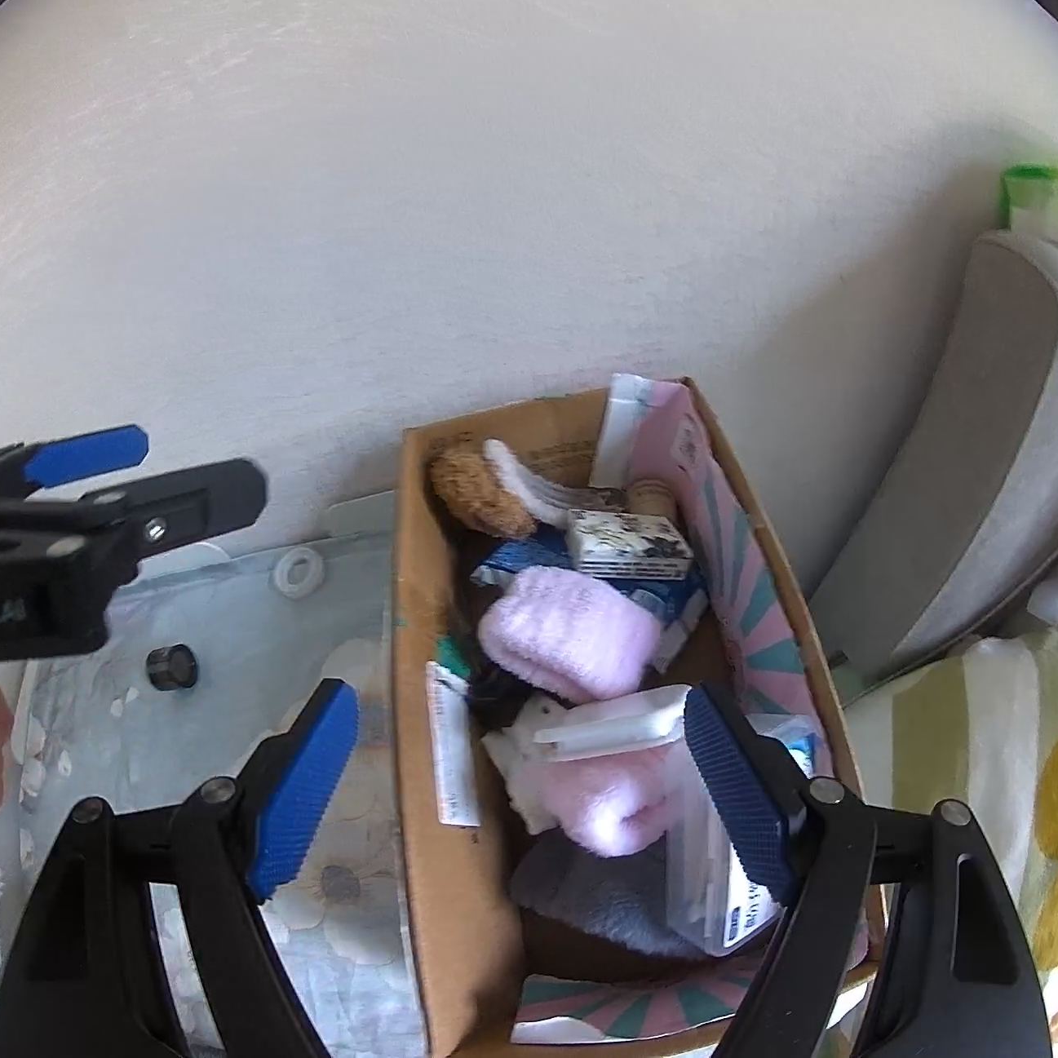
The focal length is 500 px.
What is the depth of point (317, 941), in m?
0.212
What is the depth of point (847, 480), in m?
0.361
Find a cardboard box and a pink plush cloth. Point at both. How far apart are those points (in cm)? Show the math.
Cardboard box: pixel (473, 945), depth ~ 15.8 cm
Pink plush cloth: pixel (568, 632), depth ~ 22.2 cm
Offset across the image ~ 13.2 cm
Depth offset = 22.2 - 15.8 = 6.4 cm
Distance = sqrt(offset across the image**2 + depth offset**2) = sqrt(13.2**2 + 6.4**2) = 14.7 cm
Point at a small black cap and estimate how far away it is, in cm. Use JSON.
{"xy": [174, 669], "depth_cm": 31.3}
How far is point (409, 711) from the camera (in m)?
0.188
